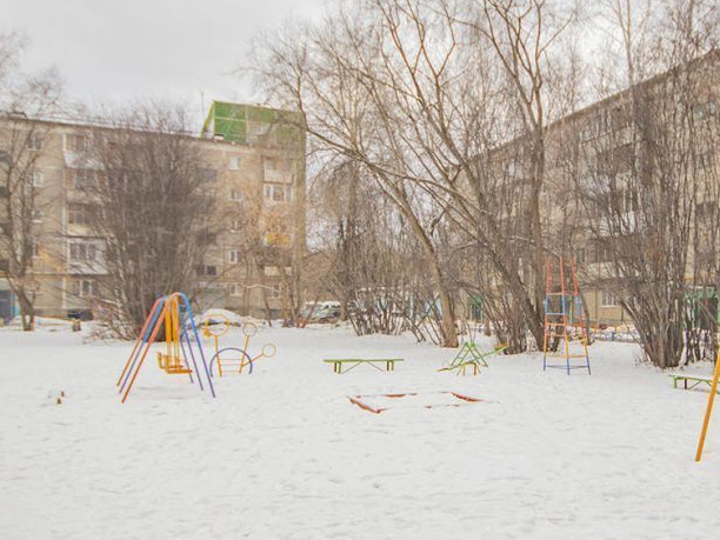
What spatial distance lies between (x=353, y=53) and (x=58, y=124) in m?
22.1

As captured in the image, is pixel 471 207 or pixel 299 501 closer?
pixel 299 501

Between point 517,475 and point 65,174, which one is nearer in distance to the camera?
point 517,475

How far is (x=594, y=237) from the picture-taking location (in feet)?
46.4

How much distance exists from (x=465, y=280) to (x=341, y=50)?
7.20 metres

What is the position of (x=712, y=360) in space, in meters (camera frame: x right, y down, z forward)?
(7.24, 1.86, 13.21)

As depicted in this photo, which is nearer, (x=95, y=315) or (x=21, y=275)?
(x=95, y=315)

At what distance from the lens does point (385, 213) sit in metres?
23.9

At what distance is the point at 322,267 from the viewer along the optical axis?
29210 mm

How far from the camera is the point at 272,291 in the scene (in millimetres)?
45138

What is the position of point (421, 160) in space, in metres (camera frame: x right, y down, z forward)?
(1.68, -2.80, 18.17)

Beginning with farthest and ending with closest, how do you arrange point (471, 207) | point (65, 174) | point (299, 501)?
point (65, 174) > point (471, 207) > point (299, 501)

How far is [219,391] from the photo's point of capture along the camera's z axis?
11735 mm

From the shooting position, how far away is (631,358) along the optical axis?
15655 mm

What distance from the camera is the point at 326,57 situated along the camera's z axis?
60.3ft

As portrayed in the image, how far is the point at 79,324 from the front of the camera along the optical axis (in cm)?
3025

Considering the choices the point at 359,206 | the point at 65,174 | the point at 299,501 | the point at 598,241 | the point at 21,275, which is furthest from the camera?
the point at 65,174

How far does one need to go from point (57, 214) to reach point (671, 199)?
138 ft

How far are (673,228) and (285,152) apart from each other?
42.3 ft

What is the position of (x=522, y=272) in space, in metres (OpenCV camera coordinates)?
(4.18, 0.06, 17.37)

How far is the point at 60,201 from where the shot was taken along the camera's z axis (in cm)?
4300

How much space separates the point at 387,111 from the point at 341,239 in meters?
8.67

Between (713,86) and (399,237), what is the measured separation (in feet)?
43.7
